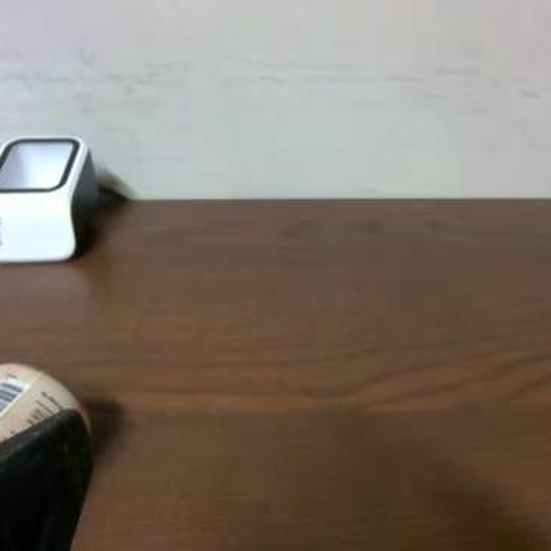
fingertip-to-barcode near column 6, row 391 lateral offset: 15.7 centimetres left
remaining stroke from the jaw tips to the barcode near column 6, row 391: 11.8 centimetres
